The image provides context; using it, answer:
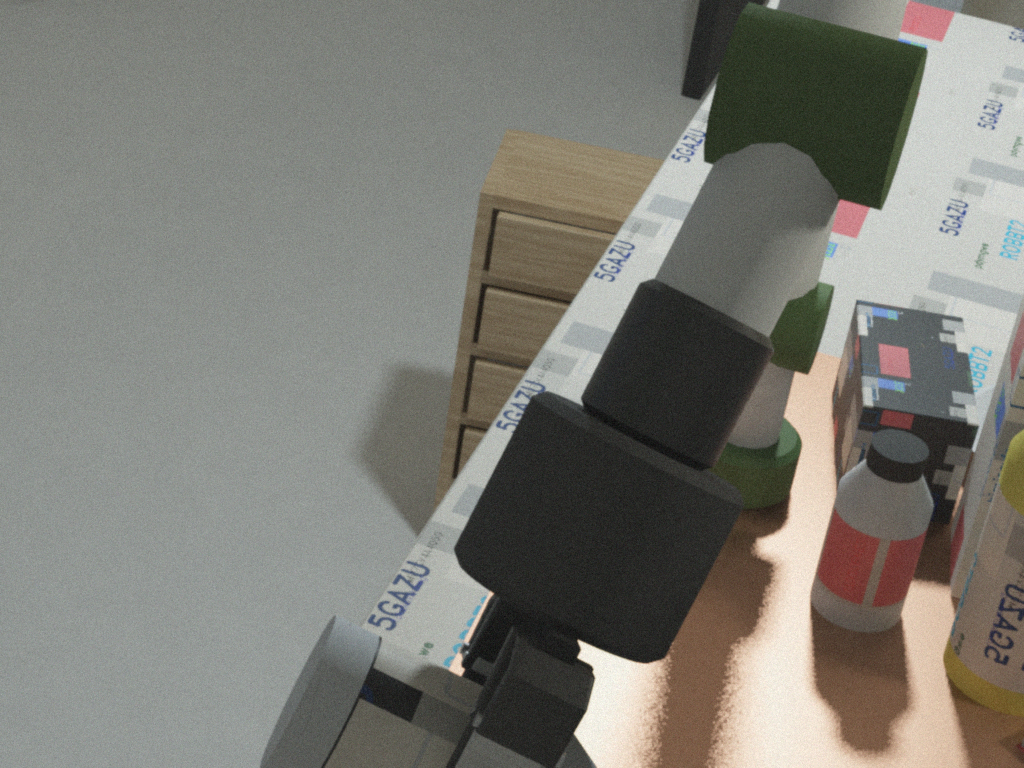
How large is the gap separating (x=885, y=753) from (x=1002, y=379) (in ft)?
0.732

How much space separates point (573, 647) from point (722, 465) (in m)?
0.582

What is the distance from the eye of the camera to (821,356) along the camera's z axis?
1.378 metres

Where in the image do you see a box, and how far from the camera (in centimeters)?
(907,393), 121.7 centimeters

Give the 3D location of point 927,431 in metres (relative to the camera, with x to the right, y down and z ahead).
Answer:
(0.233, 0.027, 1.205)

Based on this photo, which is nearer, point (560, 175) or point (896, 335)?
point (896, 335)

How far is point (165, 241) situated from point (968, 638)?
2138mm

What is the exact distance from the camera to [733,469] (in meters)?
1.203

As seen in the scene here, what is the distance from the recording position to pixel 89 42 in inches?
141.83

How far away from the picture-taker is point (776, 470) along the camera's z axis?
1207mm

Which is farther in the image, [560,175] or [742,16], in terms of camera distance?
[560,175]

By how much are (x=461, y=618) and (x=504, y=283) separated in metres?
1.267

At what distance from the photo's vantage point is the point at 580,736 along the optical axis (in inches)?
40.97

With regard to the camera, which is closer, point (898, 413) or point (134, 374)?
point (898, 413)

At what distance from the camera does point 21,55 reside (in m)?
3.525

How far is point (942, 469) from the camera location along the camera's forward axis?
1.217 m

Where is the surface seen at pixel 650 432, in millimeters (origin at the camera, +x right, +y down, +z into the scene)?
(42, 15, 648)

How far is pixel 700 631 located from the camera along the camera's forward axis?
1.122 m
